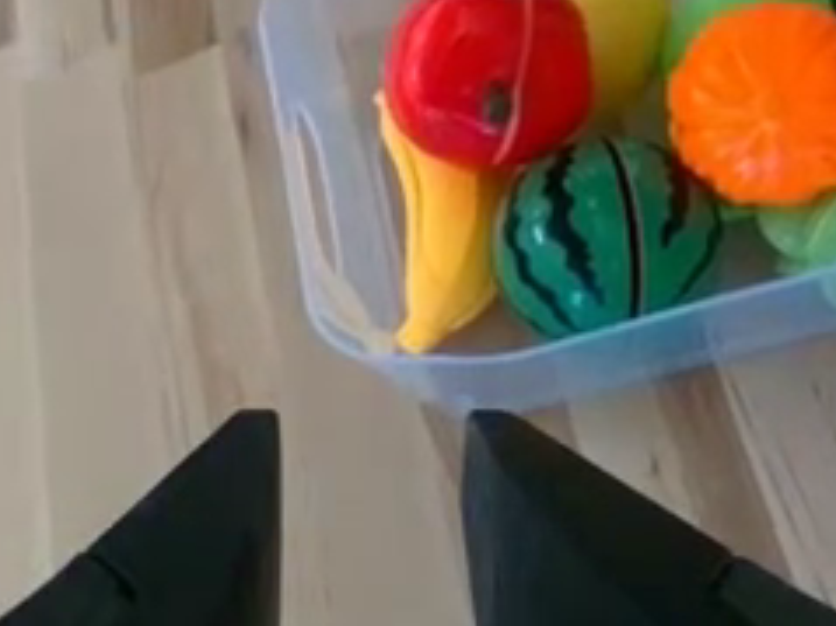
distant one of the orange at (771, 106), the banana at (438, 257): the banana
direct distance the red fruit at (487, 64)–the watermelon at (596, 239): 5.7 cm
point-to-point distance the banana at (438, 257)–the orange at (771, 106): 10.2 cm
